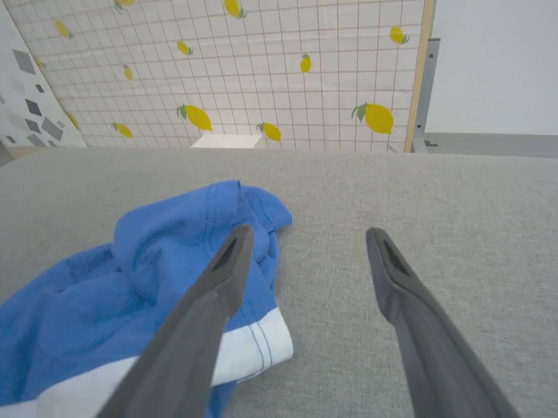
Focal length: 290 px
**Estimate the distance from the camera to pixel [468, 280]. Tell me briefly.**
Somewhere near 196 mm.

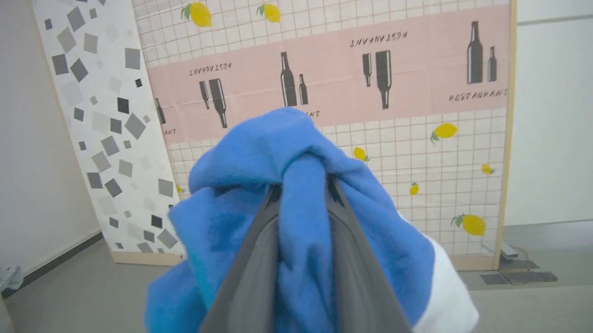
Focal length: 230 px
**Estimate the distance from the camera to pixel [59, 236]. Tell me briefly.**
Somewhere near 1255 mm.

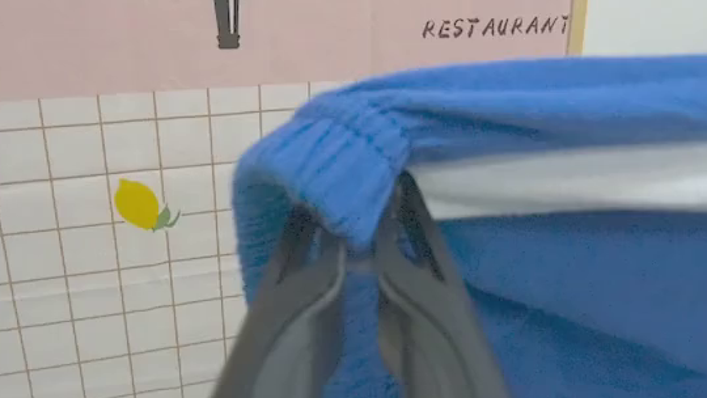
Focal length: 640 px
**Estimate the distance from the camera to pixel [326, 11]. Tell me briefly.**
Somewhere near 601 mm.

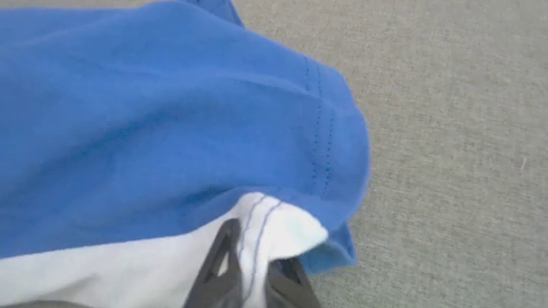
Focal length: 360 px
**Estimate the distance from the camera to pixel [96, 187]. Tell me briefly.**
Somewhere near 118 mm.

